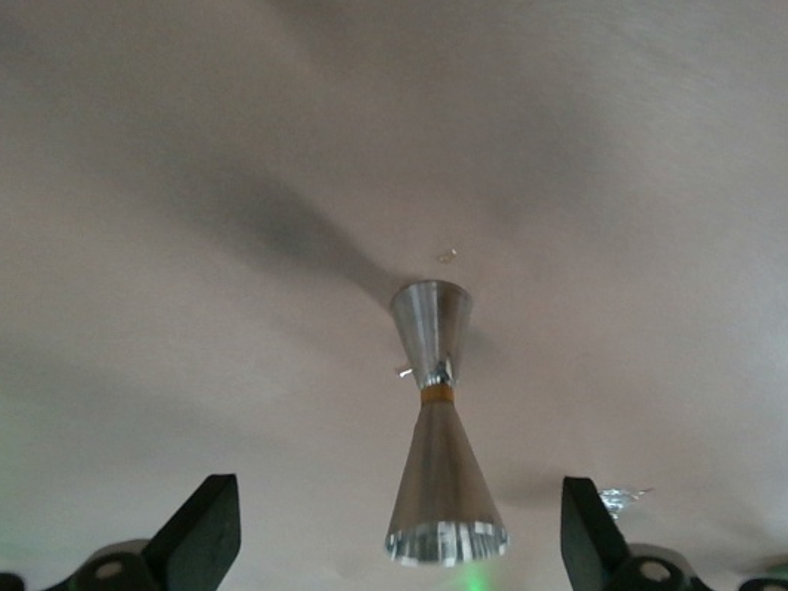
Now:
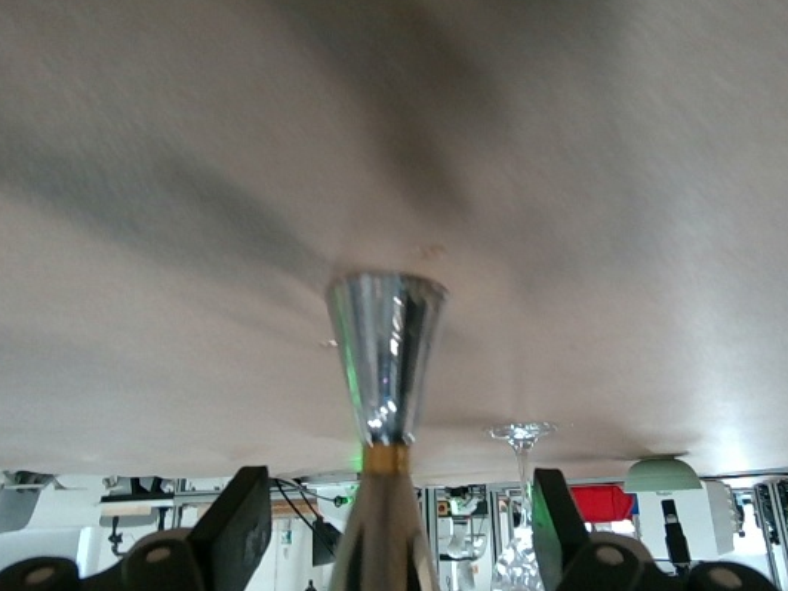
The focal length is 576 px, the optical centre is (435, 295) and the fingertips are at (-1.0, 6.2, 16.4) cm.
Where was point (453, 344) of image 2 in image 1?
[497, 363]
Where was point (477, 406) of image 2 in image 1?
[548, 460]
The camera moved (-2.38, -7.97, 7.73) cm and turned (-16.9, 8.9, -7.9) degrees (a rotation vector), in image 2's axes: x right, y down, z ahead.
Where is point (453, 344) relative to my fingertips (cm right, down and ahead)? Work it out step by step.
Same point in image 1: (497, 363)
Lens distortion: small
Corrected for the turn = (497, 363) rotated by (16.9, -8.9, 7.9) degrees = (409, 194)
Parallax in y = 194 - 344 = -150 px
Pixels from centre = 194 - 295 = -101 px
Depth = (focal length · move down - pixels from centre · move ahead) / parallax = (576 · (-7.97) - (-101) · 7.73) / (-150) = (-4590.72 - (-780.73)) / (-150) = -3809.99 / (-150) = 25.4 cm
Right of the camera = (x - centre x) · depth / focal length = (453 - 435) · 25.4 / 576 = 0.8 cm
Down from the camera = (y - centre y) · depth / focal length = (344 - 295) · 25.4 / 576 = 2.2 cm
From the fingertips = (right, down, depth) - fingertips = (0.8, 2.2, 25.4) - (-1.0, 6.2, 16.4) = (1.8, -4.0, 9.0) cm
Between the fingers? no
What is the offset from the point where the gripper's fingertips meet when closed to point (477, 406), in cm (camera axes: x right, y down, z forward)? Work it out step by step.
Same point in image 1: (548, 460)
Lens distortion: small
Corrected for the turn = (548, 460) rotated by (16.9, -8.9, 7.9) degrees = (443, 292)
Parallax in y = 292 - 406 = -114 px
Pixels from centre = 292 - 295 = -3 px
Depth = (focal length · move down - pixels from centre · move ahead) / parallax = (576 · (-7.97) - (-3) · 7.73) / (-114) = (-4590.72 - (-23.19)) / (-114) = -4567.53 / (-114) = 40.1 cm
Right of the camera = (x - centre x) · depth / focal length = (477 - 435) · 40.1 / 576 = 2.9 cm
Down from the camera = (y - centre y) · depth / focal length = (406 - 295) · 40.1 / 576 = 7.7 cm
From the fingertips = (right, down, depth) - fingertips = (2.9, 7.7, 40.1) - (-1.0, 6.2, 16.4) = (3.9, 1.5, 23.7) cm
Between the fingers? no
